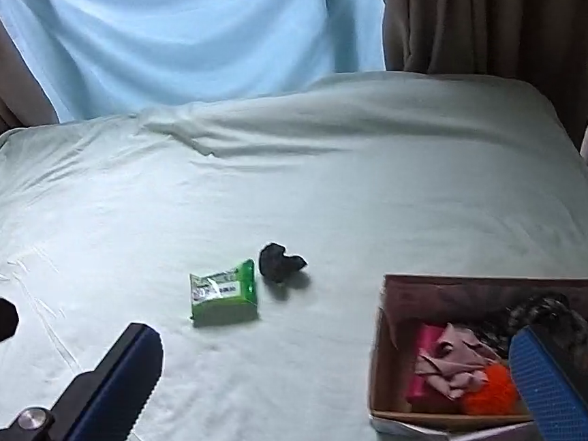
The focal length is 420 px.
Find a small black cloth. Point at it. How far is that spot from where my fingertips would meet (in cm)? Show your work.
Where the fingertips would meet: pixel (333, 325), depth ≈ 12.9 cm
Small black cloth: pixel (281, 264), depth ≈ 60.4 cm
Ahead = object depth − fingertip depth = 60.4 − 12.9 = 47.5 cm
Right of the fingertips ≈ -7.1 cm
Down from the fingertips ≈ 4.3 cm
Distance = √(ahead² + right² + down²) = √(47.5² + (-7.1)² + 4.3²) = 48.2 cm
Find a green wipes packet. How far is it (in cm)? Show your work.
Pixel: (222, 292)
Edge pixels: (221, 272), (225, 324)
Size in the image = √((225 − 221)² + (324 − 272)²) = 52 px
Actual size ≈ 7.7 cm
Distance = focal length × actual size / size in the image = 420 × 7.7 / 52 = 62.2 cm
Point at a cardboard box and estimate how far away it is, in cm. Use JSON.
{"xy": [380, 386], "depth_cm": 42.6}
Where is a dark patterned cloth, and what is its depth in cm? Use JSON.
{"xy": [531, 311], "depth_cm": 43.5}
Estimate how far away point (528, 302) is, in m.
0.445
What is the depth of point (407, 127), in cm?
77.7
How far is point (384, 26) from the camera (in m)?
0.857
